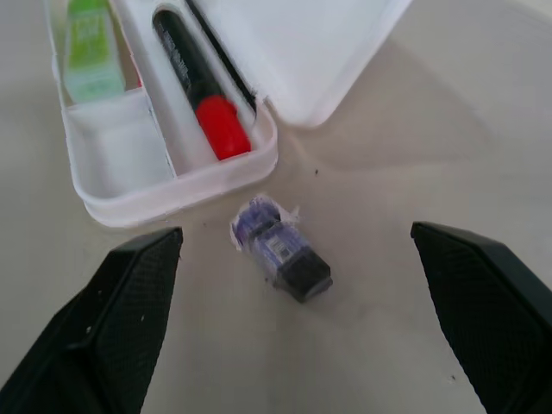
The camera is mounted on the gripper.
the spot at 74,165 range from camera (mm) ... 142
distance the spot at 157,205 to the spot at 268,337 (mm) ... 67
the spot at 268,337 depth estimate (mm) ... 119
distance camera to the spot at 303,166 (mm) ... 164
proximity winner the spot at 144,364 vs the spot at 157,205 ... spot at 144,364
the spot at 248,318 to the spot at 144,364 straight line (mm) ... 55
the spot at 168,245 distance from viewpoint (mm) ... 91
